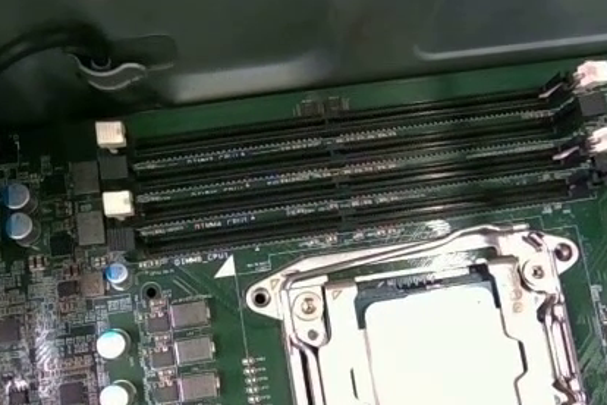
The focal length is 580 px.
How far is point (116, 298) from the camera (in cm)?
17.2
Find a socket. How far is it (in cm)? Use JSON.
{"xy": [277, 301], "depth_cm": 17.2}
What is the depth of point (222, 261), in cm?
17.5
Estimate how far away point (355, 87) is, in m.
0.184
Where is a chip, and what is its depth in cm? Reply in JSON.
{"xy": [442, 370], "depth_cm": 16.4}
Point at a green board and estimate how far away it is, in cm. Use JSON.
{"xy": [8, 329], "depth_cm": 16.9}
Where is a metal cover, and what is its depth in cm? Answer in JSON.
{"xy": [336, 395], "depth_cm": 16.5}
